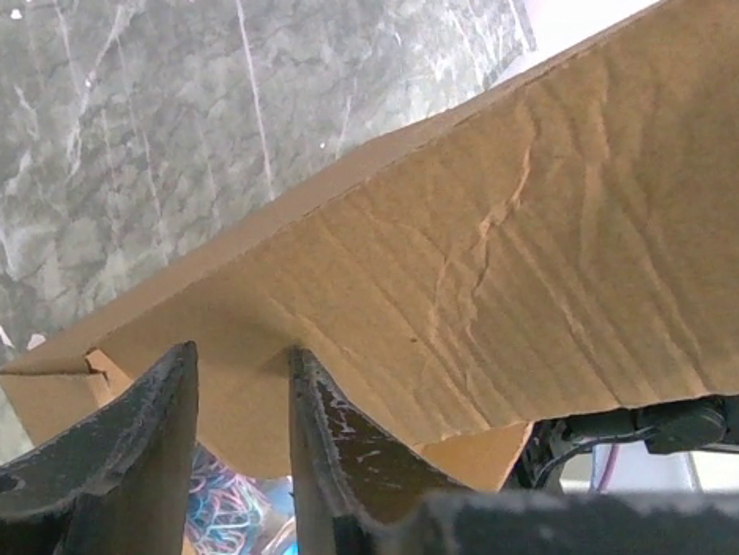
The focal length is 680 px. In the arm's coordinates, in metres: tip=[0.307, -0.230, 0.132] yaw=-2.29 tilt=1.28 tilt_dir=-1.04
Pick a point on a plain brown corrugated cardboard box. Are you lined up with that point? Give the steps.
Plain brown corrugated cardboard box: at (642, 235)
Where the gripper would land if lowered vertically: (14, 387)
Offset right in the picture ≈ 0.017 m
Offset up in the picture ≈ 0.014 m
Picture right, in the arm's axes = (cos(yaw), sin(yaw)) = (cos(-2.29), sin(-2.29)) = (-0.659, -0.752)
Picture up, in the arm's axes = (-sin(yaw), cos(yaw)) = (0.752, -0.659)
Move = offset right × picture right + offset up × picture up = 0.017 × (-0.659, -0.752) + 0.014 × (0.752, -0.659) = (-0.001, -0.022) m
Target = tip + move = (0.307, -0.230) + (-0.001, -0.022) = (0.306, -0.252) m
Distance to move = √((-0.001)² + (-0.022)²) = 0.022 m
Lined up (within 0.02 m)? 0.022 ≥ 0.02, so no
